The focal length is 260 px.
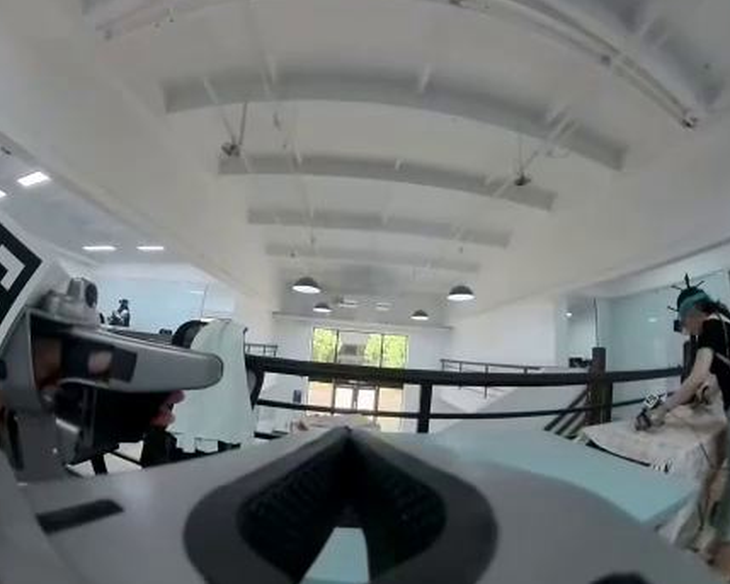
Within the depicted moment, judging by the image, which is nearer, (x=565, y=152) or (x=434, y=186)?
(x=565, y=152)

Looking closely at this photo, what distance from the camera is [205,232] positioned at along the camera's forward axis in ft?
12.59

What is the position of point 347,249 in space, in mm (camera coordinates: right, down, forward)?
(-415, -1043, 6251)

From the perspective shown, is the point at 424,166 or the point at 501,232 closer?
the point at 424,166

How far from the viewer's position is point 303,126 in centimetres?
306.5

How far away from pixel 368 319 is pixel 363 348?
0.79 m

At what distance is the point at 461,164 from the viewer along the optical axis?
141.62 inches

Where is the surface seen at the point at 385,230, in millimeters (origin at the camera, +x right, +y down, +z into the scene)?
(422, -1271, 5275)

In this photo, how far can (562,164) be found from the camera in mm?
3064

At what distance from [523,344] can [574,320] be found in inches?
51.45

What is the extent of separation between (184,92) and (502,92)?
137.67 inches

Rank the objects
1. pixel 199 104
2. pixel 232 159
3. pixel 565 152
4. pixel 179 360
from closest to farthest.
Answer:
1. pixel 179 360
2. pixel 199 104
3. pixel 565 152
4. pixel 232 159

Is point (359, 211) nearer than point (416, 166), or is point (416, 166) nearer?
point (416, 166)

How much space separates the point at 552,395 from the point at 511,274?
10.137 feet

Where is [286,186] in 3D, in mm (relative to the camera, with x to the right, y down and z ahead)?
(-1360, -1866, 4270)

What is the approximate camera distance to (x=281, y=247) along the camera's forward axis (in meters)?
6.08

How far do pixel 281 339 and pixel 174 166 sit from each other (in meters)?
4.81

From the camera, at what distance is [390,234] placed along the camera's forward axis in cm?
536.1

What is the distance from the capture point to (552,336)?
13.719ft

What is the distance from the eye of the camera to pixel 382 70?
2.19m

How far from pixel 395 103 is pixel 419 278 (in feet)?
15.91

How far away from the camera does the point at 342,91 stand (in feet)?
7.76

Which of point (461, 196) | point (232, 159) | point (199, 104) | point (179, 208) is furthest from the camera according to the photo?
point (461, 196)
